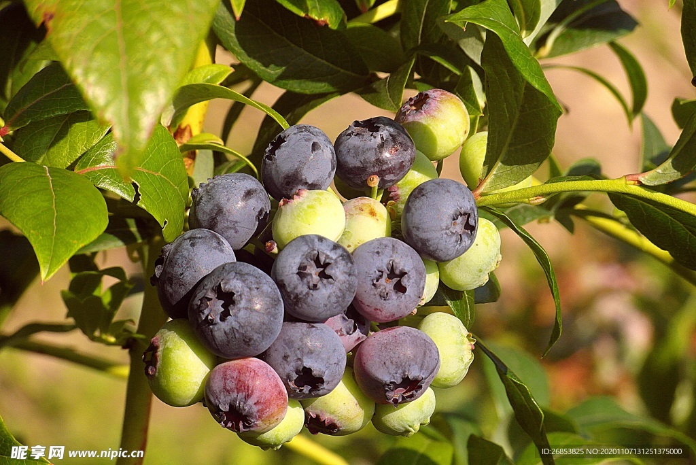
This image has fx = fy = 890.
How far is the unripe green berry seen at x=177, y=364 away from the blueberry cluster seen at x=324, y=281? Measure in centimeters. Approximately 2.7 centimeters.
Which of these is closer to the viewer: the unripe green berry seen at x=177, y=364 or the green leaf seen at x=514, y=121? The unripe green berry.
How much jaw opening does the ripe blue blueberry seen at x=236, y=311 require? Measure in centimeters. Approximately 1.5 centimeters.
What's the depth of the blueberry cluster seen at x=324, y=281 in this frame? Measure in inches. Approximately 5.5 inches.
